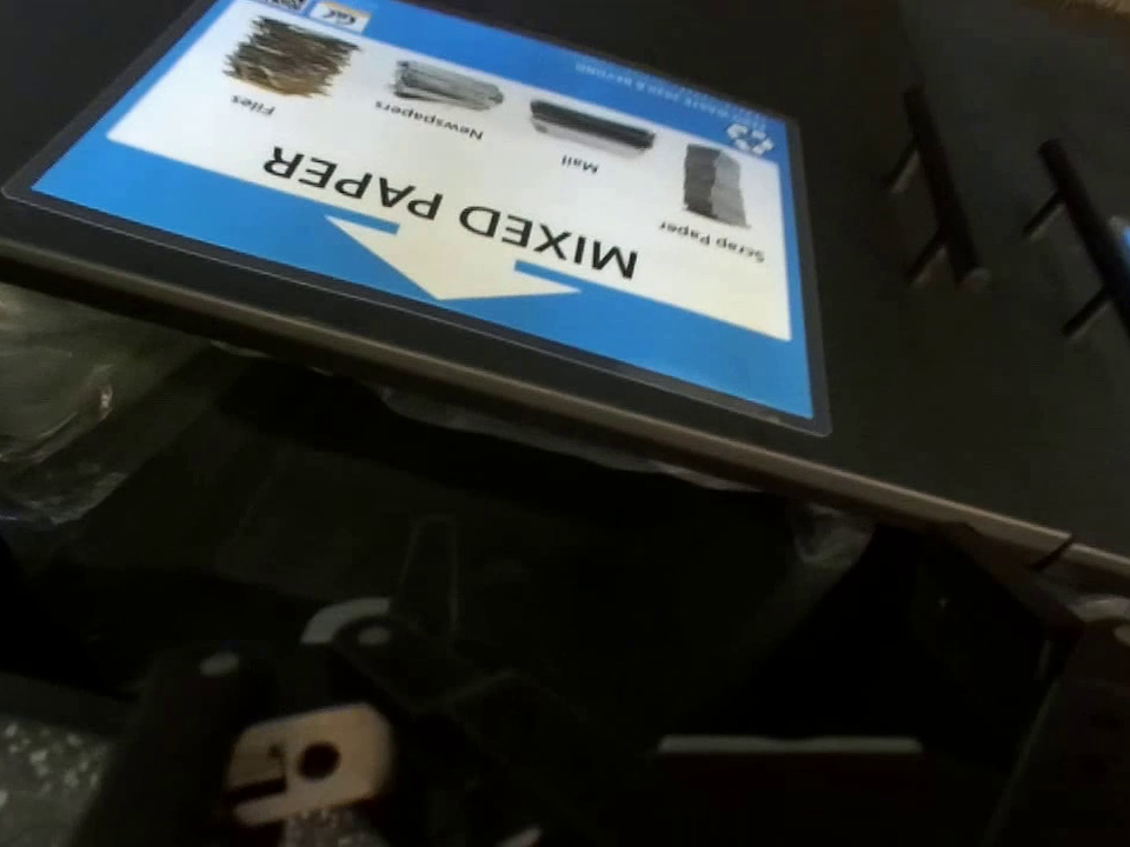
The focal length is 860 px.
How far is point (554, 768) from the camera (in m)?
0.083
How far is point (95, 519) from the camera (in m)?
0.459
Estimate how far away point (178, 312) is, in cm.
28.6
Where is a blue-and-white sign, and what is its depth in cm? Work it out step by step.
Position in the image: (372, 142)
Edge pixels: (138, 79), (809, 272)
Span in the image = √((809 - 138)² + (272 - 79)²) = 698 px
Real span ≈ 28.5 cm
Depth = focal length × real span / span in the image = 860 × 28.5 / 698 = 35.1 cm
